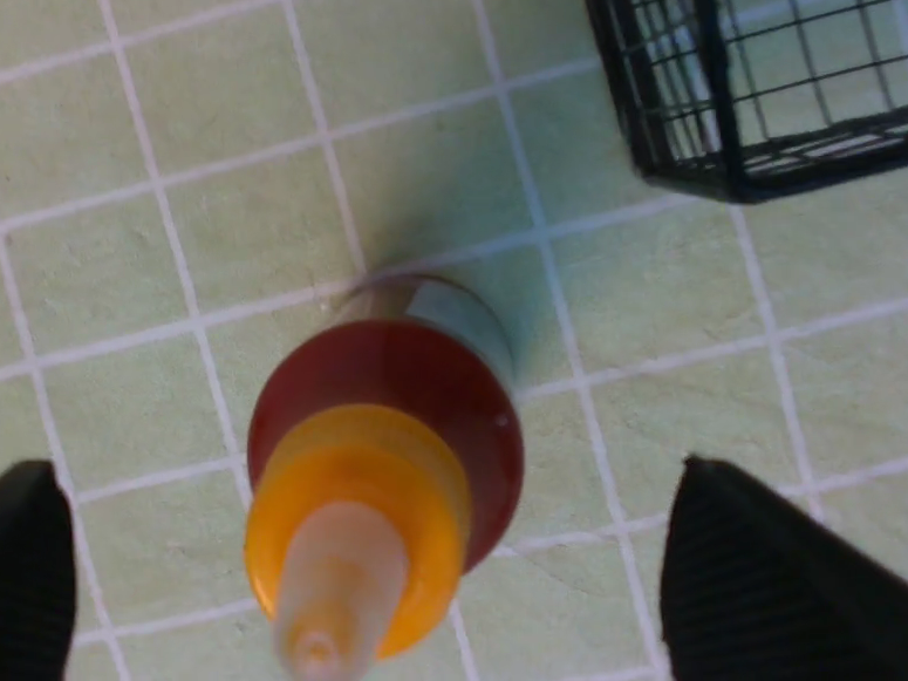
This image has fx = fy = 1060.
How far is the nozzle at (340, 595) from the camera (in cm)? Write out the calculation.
Actual size ≈ 1.4 cm
Opposite edges: (281, 578), (394, 611)
Size in the image = √((394 - 281)² + (611 - 578)²) = 118 px
Distance = focal length · actual size / size in the image = 1060 · 1.4 / 118 = 12.6 cm
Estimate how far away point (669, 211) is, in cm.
26.6
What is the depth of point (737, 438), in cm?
26.8
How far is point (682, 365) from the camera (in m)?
0.27
